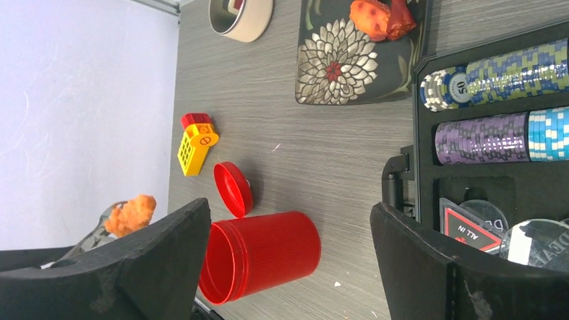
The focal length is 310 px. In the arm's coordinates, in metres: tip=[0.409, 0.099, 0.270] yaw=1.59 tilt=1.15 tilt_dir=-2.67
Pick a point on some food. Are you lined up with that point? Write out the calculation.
Food: at (129, 219)
Spot straight below the gripper: (443, 202)
Gap right in the picture ≈ -0.223 m
Gap up in the picture ≈ -0.015 m
Picture right, in the arm's axes = (cos(yaw), sin(yaw)) = (cos(1.59), sin(1.59)) = (-0.019, 1.000)
Picture up, in the arm's axes = (-sin(yaw), cos(yaw)) = (-1.000, -0.019)
Move = gap right * picture right + gap up * picture up = -0.223 * (-0.019, 1.000) + (-0.015) * (-1.000, -0.019) = (0.019, -0.223) m
Goal = tip + move = (0.409, 0.099) + (0.019, -0.223) = (0.428, -0.124) m
Length of the move = sqrt(0.019^2 + (-0.223)^2) = 0.224 m
Lined up (within 0.02 m)? 0.224 >= 0.02, so no
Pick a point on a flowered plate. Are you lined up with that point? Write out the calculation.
Flowered plate: at (356, 71)
Spot straight below the gripper: (443, 202)
Gap right in the picture ≈ -0.114 m
Gap up in the picture ≈ 0.173 m
Picture right, in the arm's axes = (cos(yaw), sin(yaw)) = (cos(1.59), sin(1.59)) = (-0.019, 1.000)
Picture up, in the arm's axes = (-sin(yaw), cos(yaw)) = (-1.000, -0.019)
Move = gap right * picture right + gap up * picture up = -0.114 * (-0.019, 1.000) + 0.173 * (-1.000, -0.019) = (-0.171, -0.117) m
Goal = tip + move = (0.409, 0.099) + (-0.171, -0.117) = (0.238, -0.018) m
Length of the move = sqrt((-0.171)^2 + (-0.117)^2) = 0.207 m
Lined up (within 0.02 m)? 0.207 >= 0.02, so no
